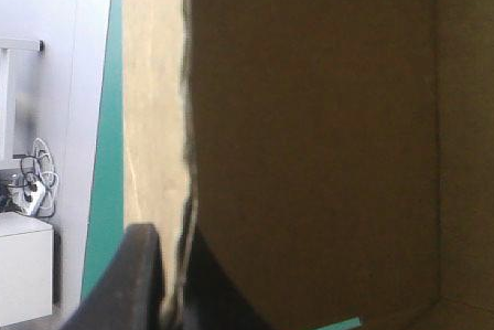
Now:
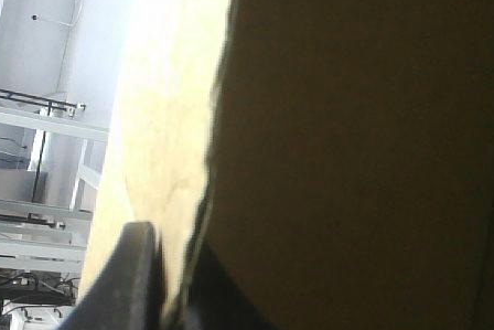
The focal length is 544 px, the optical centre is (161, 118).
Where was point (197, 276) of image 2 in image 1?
on the gripper
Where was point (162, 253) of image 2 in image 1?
moved
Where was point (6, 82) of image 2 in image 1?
out of view
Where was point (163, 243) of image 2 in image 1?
moved
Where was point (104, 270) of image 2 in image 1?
on the gripper
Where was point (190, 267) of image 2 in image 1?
on the gripper
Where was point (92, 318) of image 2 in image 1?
on the gripper
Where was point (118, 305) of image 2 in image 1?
on the gripper
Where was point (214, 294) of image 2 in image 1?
on the gripper
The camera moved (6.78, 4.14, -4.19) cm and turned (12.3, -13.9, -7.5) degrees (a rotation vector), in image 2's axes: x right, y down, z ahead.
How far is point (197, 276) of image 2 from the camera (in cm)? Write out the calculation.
In image 1: it moves with the camera, so can't triangulate
Estimated depth ≈ 9.1 cm
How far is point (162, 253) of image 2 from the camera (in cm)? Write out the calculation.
In image 1: it moved, so can't triangulate
Estimated depth ≈ 10.9 cm
